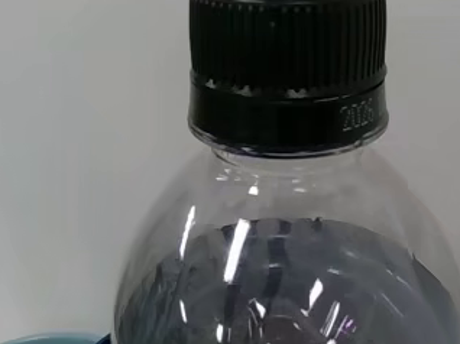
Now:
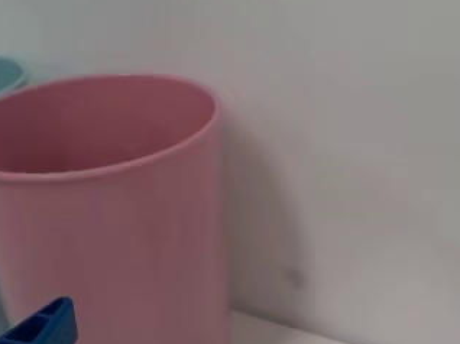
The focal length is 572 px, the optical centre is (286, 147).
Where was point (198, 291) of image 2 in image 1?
out of view
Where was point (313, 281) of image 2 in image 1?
out of view
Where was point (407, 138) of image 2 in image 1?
out of view
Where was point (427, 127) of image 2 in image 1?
out of view
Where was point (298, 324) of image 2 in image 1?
out of view
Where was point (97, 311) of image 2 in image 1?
out of view
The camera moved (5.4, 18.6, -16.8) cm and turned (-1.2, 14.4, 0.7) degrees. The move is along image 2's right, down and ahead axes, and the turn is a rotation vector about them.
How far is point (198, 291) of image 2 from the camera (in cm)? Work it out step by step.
In image 1: out of view, so can't triangulate
Depth by eye ~ 36.4 cm
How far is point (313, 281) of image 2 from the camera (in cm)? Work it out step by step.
In image 1: out of view, so can't triangulate
Depth by eye ~ 47.1 cm
